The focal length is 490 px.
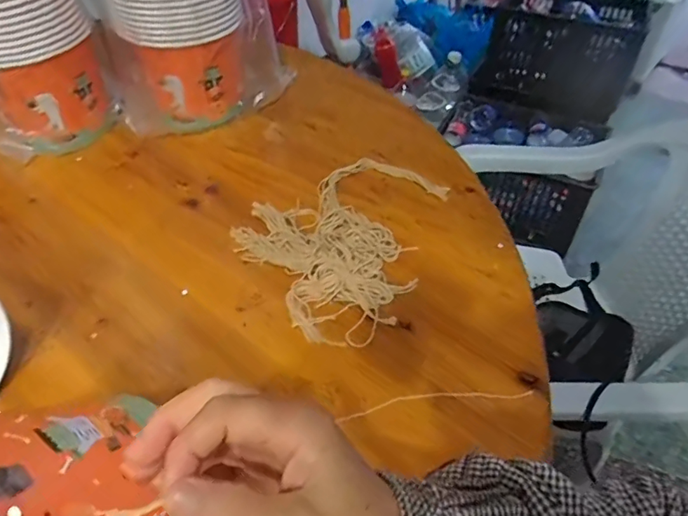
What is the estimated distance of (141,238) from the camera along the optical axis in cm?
55.4

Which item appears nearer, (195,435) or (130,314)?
(195,435)

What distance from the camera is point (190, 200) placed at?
60.4 cm

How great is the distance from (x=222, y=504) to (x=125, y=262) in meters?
0.39

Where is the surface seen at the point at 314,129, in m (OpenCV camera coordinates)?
(-0.041, -0.181, 0.694)

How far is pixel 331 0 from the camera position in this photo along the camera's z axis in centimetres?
139.7

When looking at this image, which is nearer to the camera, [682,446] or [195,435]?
[195,435]

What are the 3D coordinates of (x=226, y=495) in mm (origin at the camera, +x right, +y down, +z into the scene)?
(-47, 96, 199)

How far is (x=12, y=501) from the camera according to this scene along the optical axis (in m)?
0.20

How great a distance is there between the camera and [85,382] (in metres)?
0.44

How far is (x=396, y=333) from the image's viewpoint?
468 mm

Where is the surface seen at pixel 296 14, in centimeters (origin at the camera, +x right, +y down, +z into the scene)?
(-13.7, -71.3, 144.6)

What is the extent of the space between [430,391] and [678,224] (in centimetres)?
62.7

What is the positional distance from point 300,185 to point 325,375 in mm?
265

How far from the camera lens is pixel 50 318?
1.594 ft

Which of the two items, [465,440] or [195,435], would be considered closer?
[195,435]

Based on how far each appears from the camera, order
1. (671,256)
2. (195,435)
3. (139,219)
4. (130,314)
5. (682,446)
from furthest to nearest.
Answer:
(682,446), (671,256), (139,219), (130,314), (195,435)

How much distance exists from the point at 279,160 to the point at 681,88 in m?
2.04

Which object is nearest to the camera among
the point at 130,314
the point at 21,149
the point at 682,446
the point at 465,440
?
the point at 465,440

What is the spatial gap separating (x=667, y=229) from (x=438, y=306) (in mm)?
563

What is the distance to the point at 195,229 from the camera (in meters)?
0.56

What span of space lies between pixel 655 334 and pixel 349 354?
635 mm

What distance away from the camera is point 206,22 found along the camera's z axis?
0.59 meters
